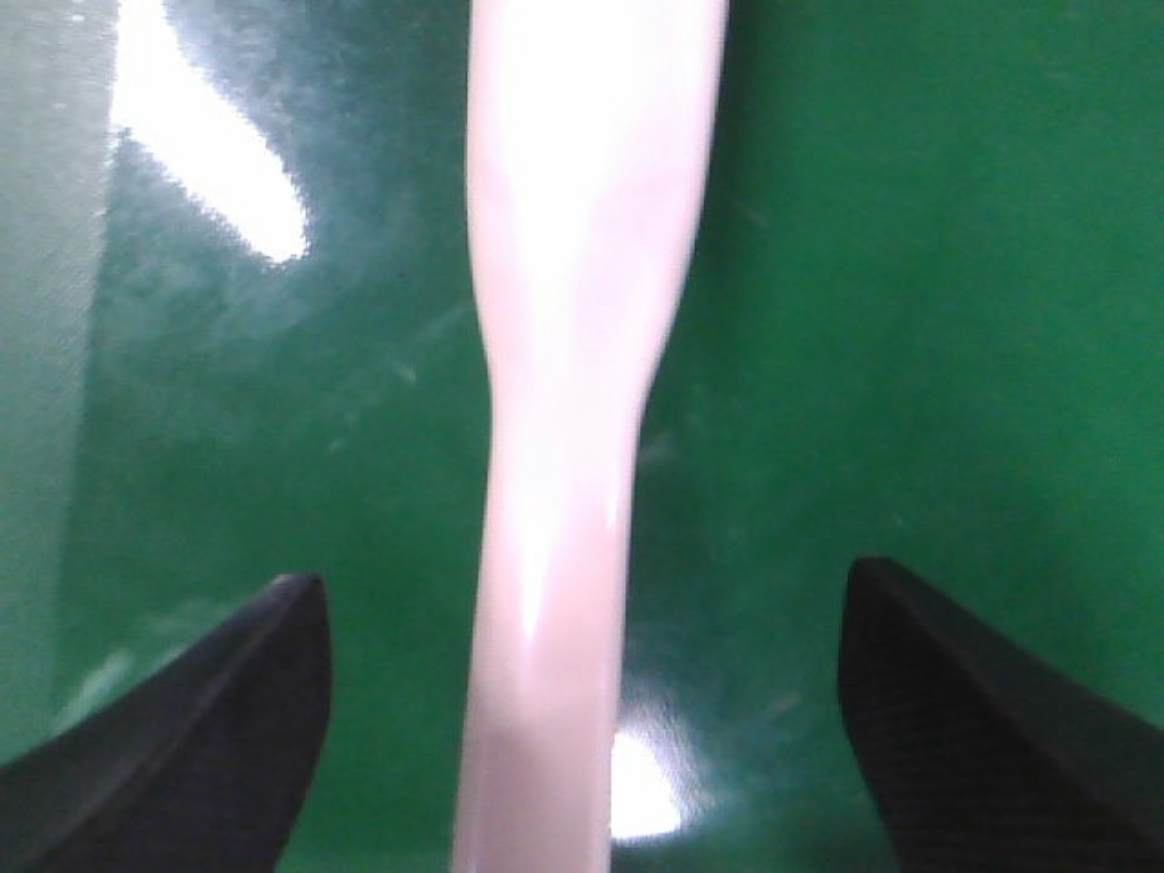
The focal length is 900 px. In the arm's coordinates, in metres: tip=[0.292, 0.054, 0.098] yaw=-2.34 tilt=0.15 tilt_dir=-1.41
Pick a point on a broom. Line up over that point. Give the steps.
Broom: at (564, 453)
Going straight down, the gripper lands at: (568, 551)
Error right in the picture ≈ 0.000 m
Error up in the picture ≈ 0.016 m
Picture right, in the arm's axes = (cos(yaw), sin(yaw)) = (cos(-2.34), sin(-2.34)) = (-0.696, -0.718)
Picture up, in the arm's axes = (-sin(yaw), cos(yaw)) = (0.718, -0.696)
Move = error right × picture right + error up × picture up = 0.000 × (-0.696, -0.718) + 0.016 × (0.718, -0.696) = (0.011, -0.011) m
Goal = tip + move = (0.292, 0.054) + (0.011, -0.011) = (0.303, 0.043) m
Distance to move = √(0.011² + (-0.011)²) = 0.016 m
Lined up to begin with (within 0.02 m)? 0.016 < 0.02, so yes
